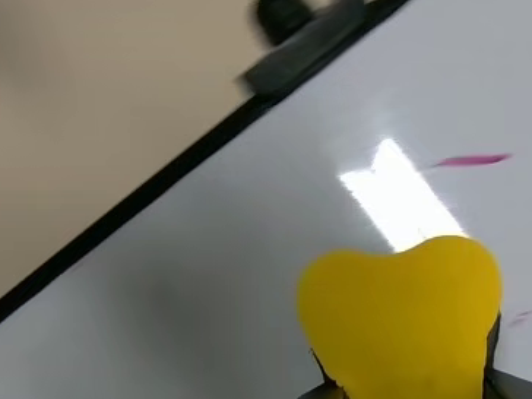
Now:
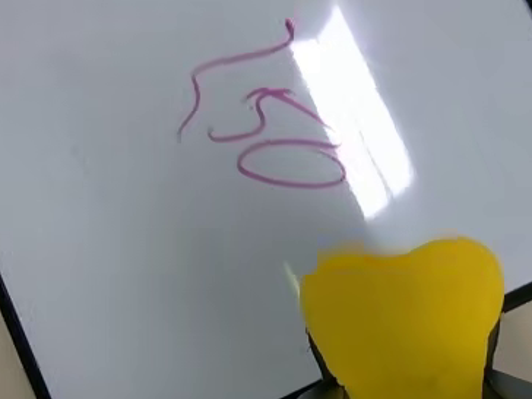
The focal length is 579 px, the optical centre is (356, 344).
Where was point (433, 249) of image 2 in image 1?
moved
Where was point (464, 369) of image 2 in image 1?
moved
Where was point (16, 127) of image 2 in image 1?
out of view
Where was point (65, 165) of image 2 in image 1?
out of view
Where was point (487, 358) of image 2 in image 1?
on the gripper
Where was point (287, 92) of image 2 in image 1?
out of view
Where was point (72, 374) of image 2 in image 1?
out of view
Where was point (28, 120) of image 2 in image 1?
out of view
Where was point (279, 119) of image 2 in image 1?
out of view
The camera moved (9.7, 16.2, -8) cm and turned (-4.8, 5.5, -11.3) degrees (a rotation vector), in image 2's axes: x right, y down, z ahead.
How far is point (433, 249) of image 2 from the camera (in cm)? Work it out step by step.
Match in image 1: it moved, so can't triangulate
Estimated depth ≈ 9.4 cm
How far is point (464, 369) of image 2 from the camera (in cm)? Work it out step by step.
Match in image 1: it moved, so can't triangulate
Estimated depth ≈ 8.9 cm
